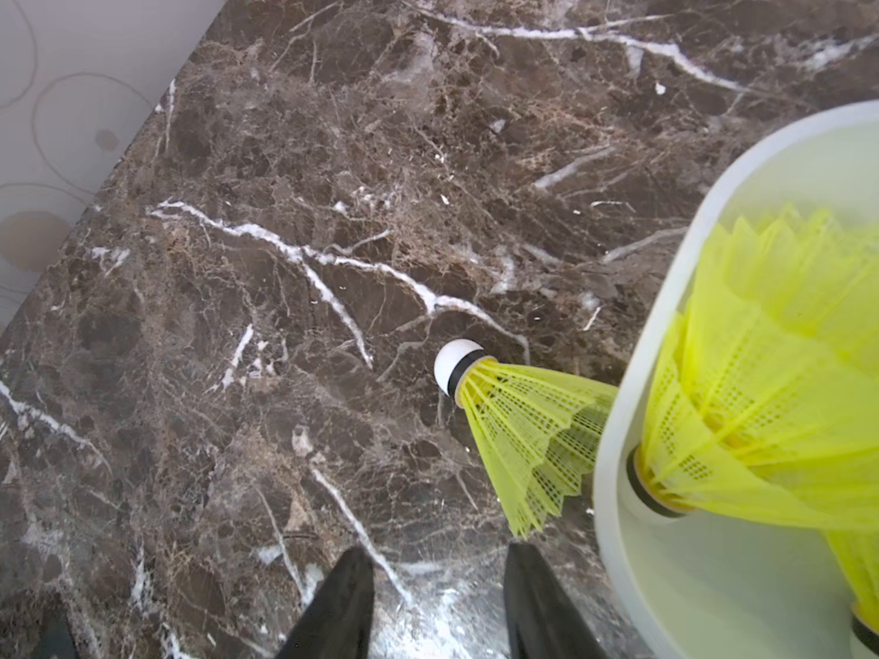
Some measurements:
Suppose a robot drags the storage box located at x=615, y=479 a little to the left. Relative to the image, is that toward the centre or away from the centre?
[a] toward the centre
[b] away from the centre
[a] toward the centre

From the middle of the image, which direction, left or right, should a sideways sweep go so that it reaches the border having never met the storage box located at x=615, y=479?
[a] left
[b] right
[a] left

